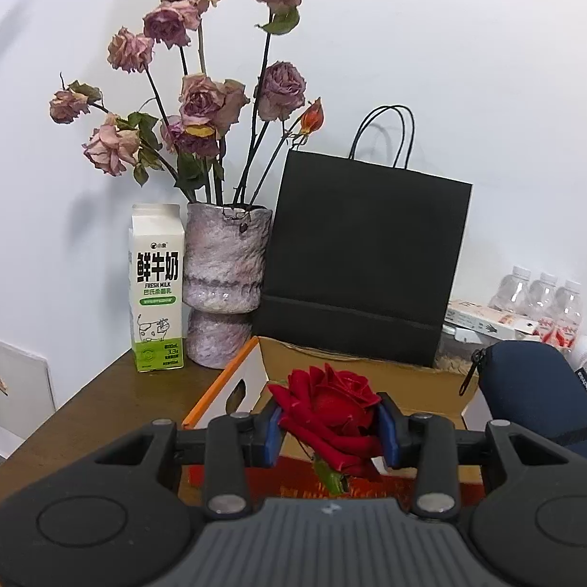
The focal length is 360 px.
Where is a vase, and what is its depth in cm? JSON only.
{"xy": [224, 264], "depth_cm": 45.3}
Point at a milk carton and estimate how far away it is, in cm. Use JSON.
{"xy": [157, 227], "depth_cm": 42.0}
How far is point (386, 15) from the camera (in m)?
0.45
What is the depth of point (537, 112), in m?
0.48
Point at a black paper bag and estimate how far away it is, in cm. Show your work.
Location: (364, 245)
Opposite edges: (342, 352), (380, 165)
Apparent span = √((380 − 342)² + (352 − 165)²) = 191 px
Actual span ≈ 25.8 cm
Depth = focal length × actual span / apparent span = 360 × 25.8 / 191 = 48.6 cm
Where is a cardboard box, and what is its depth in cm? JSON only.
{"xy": [417, 389], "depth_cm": 47.6}
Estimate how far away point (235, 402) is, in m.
0.38
